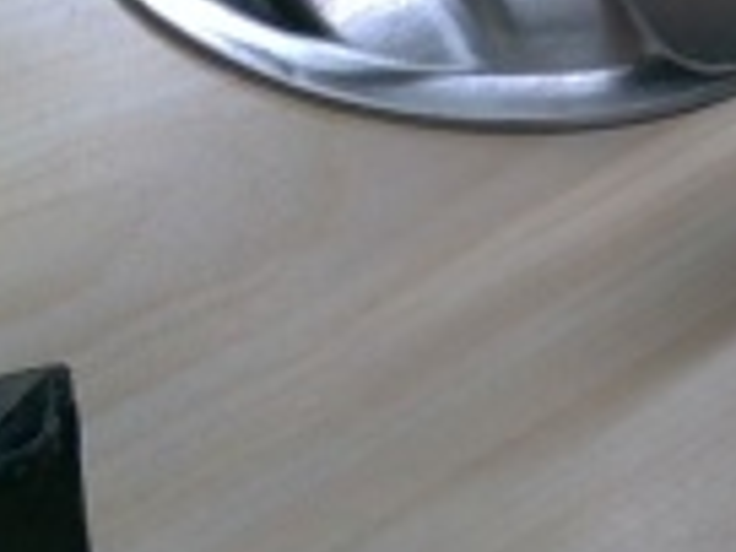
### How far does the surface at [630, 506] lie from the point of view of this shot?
138 mm or so.

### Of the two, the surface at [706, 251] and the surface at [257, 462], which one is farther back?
The more distant is the surface at [706, 251].

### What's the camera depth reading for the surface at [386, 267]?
That's 161 mm.

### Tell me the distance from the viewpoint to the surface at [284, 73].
Approximately 181 mm.

